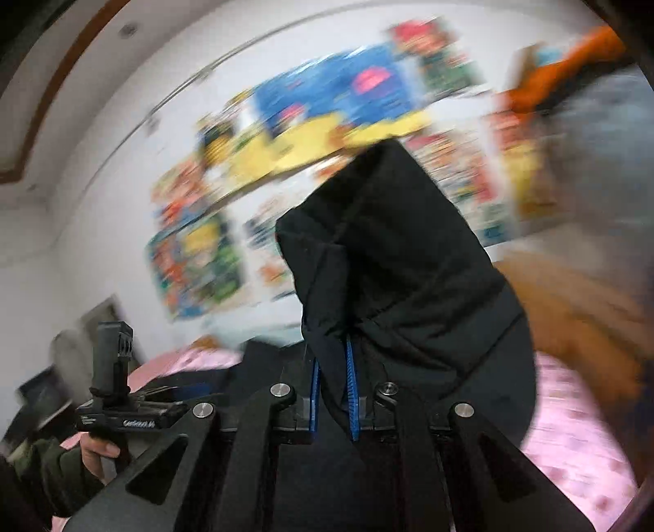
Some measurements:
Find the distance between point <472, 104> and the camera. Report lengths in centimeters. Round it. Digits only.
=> 56
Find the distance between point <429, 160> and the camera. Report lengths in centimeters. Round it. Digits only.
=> 65
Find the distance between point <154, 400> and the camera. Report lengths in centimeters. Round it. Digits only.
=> 21
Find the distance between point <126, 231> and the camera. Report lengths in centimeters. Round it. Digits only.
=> 93
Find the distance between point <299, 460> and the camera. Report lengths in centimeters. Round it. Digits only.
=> 20
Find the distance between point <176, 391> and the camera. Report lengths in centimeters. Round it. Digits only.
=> 25
